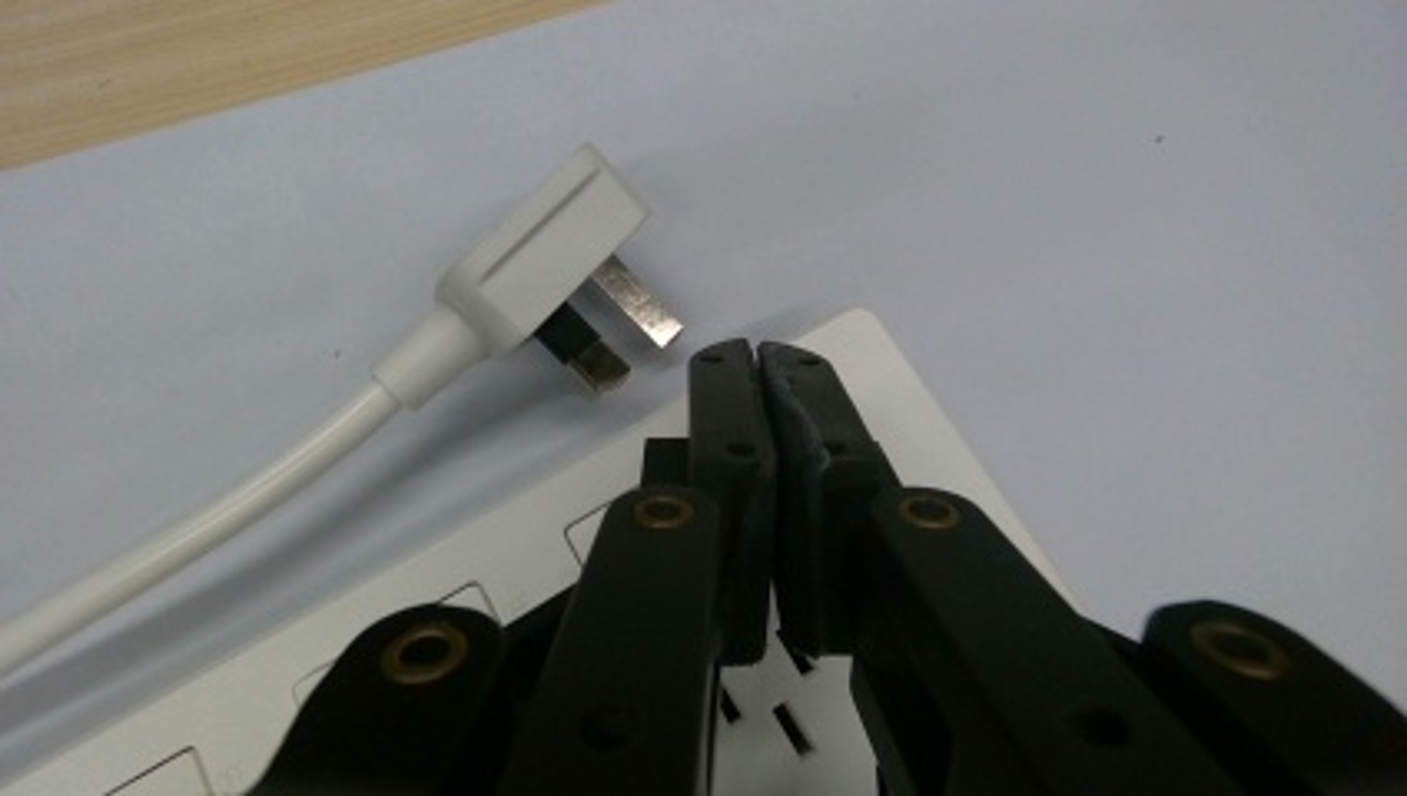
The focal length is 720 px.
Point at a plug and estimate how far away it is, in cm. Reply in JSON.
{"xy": [506, 290], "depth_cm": 11.3}
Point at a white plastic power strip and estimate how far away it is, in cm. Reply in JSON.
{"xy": [194, 744], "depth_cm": 10.0}
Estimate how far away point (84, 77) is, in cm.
18.1
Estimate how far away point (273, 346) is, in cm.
14.3
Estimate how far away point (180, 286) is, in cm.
14.6
